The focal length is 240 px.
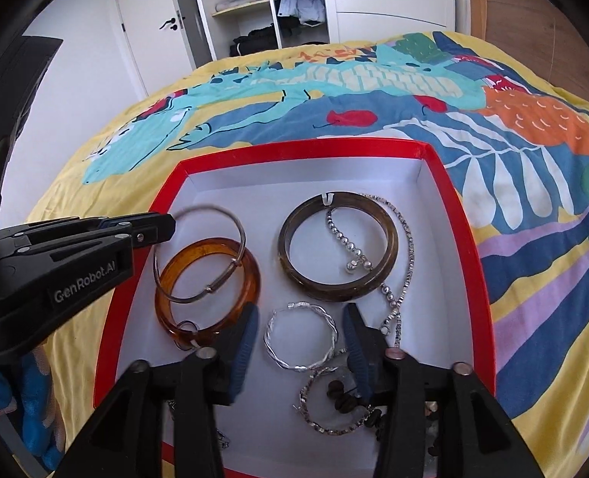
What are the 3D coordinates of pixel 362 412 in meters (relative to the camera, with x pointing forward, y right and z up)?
(0.089, 0.033, -0.085)

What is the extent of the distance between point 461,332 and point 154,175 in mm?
333

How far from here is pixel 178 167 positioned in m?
0.178

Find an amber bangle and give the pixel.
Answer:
[249,270]

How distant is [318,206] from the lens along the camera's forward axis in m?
0.162

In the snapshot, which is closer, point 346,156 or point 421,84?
point 346,156

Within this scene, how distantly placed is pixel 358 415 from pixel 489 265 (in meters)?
0.120

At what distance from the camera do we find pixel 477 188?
0.511 ft

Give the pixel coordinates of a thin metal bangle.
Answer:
(234, 221)

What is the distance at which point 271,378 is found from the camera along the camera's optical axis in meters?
0.109

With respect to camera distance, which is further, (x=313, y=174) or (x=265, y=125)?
(x=265, y=125)

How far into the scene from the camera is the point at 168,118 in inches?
16.14

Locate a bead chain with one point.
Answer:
(411, 258)

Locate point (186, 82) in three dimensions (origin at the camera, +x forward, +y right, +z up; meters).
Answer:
(0.687, -0.417, 0.606)

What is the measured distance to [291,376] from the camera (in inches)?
4.28

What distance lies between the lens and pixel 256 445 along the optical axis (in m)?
0.087

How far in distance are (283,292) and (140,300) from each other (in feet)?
0.334

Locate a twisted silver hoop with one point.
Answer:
(329, 324)

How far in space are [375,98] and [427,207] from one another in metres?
0.233

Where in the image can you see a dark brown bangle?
[386, 270]

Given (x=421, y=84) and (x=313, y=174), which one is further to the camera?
(x=421, y=84)

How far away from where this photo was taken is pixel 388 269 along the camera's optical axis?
0.122 m
